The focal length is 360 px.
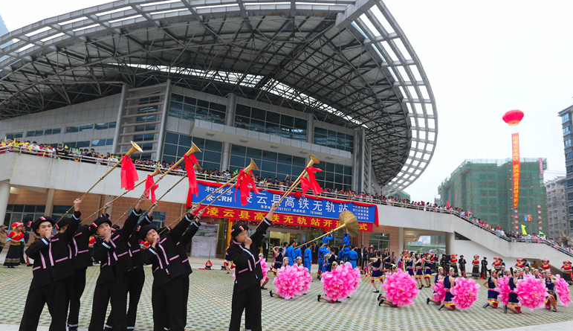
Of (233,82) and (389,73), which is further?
(233,82)

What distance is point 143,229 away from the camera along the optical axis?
4701 millimetres

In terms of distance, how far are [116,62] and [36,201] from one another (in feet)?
31.9

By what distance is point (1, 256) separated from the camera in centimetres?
1573

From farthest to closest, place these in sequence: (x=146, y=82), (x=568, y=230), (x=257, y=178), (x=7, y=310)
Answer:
(x=568, y=230) → (x=146, y=82) → (x=257, y=178) → (x=7, y=310)

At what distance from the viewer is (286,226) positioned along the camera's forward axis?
23.4 metres

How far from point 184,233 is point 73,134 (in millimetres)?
28246

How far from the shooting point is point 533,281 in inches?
346

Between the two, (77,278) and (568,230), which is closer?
(77,278)

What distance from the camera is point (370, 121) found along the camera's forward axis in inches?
1227

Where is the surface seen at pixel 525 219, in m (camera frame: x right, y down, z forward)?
(35.45, 8.05, 52.06)

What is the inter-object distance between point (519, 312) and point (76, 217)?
9754mm

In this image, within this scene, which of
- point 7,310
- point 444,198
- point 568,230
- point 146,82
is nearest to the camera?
point 7,310

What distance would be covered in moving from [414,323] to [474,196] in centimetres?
5561

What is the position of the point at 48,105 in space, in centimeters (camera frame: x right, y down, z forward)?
(-1889, -478, 3008)

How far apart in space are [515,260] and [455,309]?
17.2m

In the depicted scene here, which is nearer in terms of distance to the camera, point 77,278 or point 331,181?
point 77,278

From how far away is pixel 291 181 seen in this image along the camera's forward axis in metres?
26.9

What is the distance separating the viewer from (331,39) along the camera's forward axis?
2040 centimetres

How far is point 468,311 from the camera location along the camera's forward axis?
8.55 meters

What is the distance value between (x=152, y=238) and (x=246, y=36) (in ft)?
59.8

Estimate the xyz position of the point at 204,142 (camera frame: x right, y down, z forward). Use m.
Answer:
(-5.86, -1.66, 26.63)

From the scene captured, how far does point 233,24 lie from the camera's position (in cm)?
1972
